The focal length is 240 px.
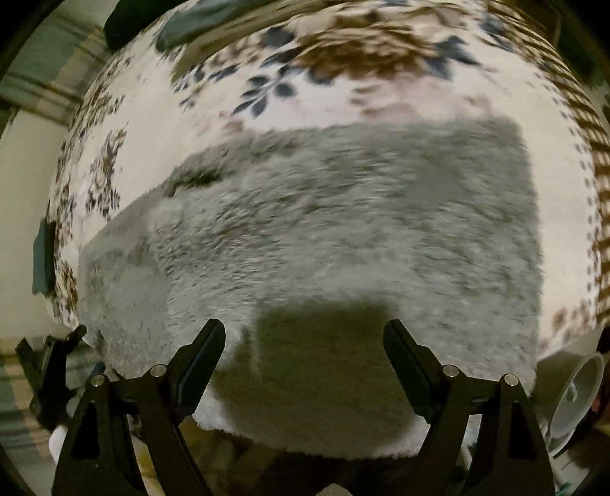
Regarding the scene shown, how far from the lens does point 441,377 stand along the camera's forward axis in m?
0.065

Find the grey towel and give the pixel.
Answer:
(343, 237)

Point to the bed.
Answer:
[381,99]

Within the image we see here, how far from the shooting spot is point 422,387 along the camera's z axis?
0.068m

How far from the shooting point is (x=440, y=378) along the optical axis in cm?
6.6
